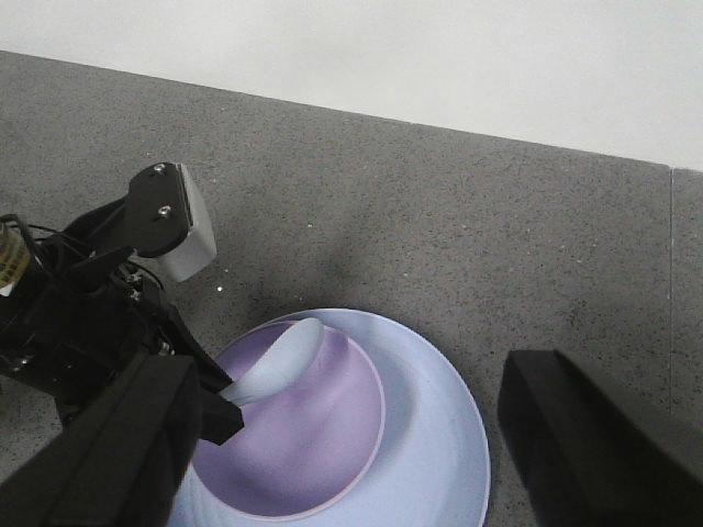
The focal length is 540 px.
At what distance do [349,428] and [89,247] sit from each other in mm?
215

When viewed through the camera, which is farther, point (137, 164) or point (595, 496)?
point (137, 164)

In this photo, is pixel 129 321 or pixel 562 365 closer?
pixel 562 365

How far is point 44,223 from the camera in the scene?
570 mm

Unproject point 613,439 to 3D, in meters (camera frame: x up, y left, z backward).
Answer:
(-0.030, -0.040, -0.086)

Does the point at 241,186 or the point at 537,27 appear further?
the point at 241,186

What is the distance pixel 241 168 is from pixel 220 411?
35.4 centimetres

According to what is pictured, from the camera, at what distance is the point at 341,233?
53.5cm

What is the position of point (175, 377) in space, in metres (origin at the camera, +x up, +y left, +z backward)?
(-0.023, 0.032, -0.097)

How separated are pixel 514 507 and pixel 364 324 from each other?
0.542 feet

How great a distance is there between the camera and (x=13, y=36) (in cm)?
77.2

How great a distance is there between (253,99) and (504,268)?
38.6 centimetres

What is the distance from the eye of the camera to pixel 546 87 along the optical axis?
54.6 cm

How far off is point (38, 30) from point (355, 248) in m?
0.571

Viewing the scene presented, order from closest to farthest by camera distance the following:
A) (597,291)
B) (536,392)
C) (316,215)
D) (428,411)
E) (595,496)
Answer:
(595,496), (536,392), (428,411), (597,291), (316,215)

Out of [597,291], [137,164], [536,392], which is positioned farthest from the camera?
[137,164]

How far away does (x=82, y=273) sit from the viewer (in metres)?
0.254

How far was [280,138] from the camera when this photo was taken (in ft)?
2.077

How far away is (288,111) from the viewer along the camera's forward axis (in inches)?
26.21

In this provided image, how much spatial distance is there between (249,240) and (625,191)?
1.234ft

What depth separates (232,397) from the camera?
0.341m

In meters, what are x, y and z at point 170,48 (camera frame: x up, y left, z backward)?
(0.253, 0.229, -0.685)

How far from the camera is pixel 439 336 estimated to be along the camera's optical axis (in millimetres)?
455
